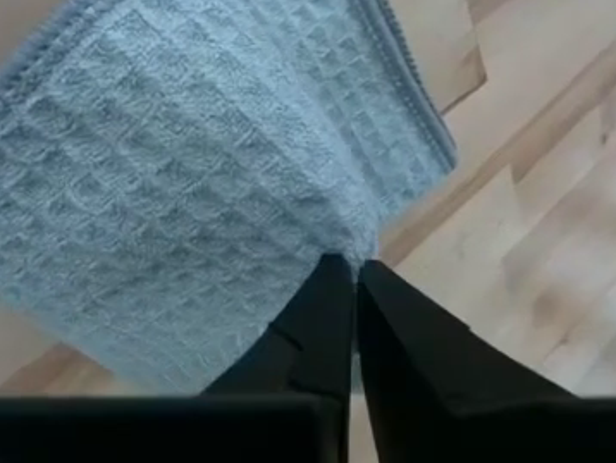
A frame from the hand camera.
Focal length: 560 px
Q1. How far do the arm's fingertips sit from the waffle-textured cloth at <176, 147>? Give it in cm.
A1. about 4.4 cm

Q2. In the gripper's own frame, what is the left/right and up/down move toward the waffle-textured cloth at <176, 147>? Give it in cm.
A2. left: 3.5 cm; up: 2.4 cm

